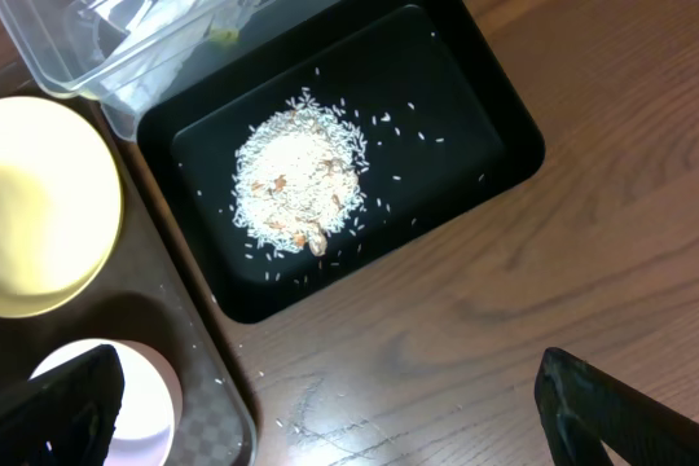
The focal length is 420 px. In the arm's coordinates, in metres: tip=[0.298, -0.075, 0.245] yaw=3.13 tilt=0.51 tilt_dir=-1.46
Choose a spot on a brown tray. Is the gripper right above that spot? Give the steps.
Brown tray: at (133, 306)
Where the gripper would land: (346, 298)
Offset right in the picture ~ -0.182 m
Offset up in the picture ~ -0.009 m
Picture right, in the arm's axes = (cos(yaw), sin(yaw)) = (cos(3.13), sin(3.13)) = (-1.000, 0.012)
Picture up, in the arm's axes = (-sin(yaw), cos(yaw)) = (-0.012, -1.000)
Move = offset right * picture right + offset up * picture up = -0.182 * (-1.000, 0.012) + (-0.009) * (-0.012, -1.000) = (0.182, 0.007) m
Target = tip + move = (0.298, -0.075) + (0.182, 0.007) = (0.480, -0.068) m
Length of the move = sqrt(0.182**2 + 0.007**2) = 0.182 m
Lined up (within 0.02 m)? 0.182 >= 0.02, so no
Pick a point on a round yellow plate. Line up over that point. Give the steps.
Round yellow plate: at (18, 205)
Where the gripper would land: (346, 298)
Offset right in the picture ~ -0.290 m
Offset up in the picture ~ 0.078 m
Picture right, in the arm's axes = (cos(yaw), sin(yaw)) = (cos(3.13), sin(3.13)) = (-1.000, 0.012)
Picture up, in the arm's axes = (-sin(yaw), cos(yaw)) = (-0.012, -1.000)
Move = offset right * picture right + offset up * picture up = -0.290 * (-1.000, 0.012) + 0.078 * (-0.012, -1.000) = (0.289, -0.081) m
Target = tip + move = (0.298, -0.075) + (0.289, -0.081) = (0.587, -0.156) m
Length of the move = sqrt(0.289**2 + (-0.081)**2) = 0.300 m
Lined up already (within 0.02 m)? 0.300 >= 0.02, so no
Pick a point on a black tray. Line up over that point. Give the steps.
Black tray: at (398, 52)
Where the gripper would land: (346, 298)
Offset right in the picture ~ 0.043 m
Offset up in the picture ~ 0.207 m
Picture right, in the arm's axes = (cos(yaw), sin(yaw)) = (cos(3.13), sin(3.13)) = (-1.000, 0.012)
Picture up, in the arm's axes = (-sin(yaw), cos(yaw)) = (-0.012, -1.000)
Move = offset right * picture right + offset up * picture up = 0.043 * (-1.000, 0.012) + 0.207 * (-0.012, -1.000) = (-0.045, -0.206) m
Target = tip + move = (0.298, -0.075) + (-0.045, -0.206) = (0.253, -0.281) m
Length of the move = sqrt((-0.045)**2 + (-0.206)**2) = 0.211 m
Lined up already (within 0.02 m)? 0.211 >= 0.02, so no
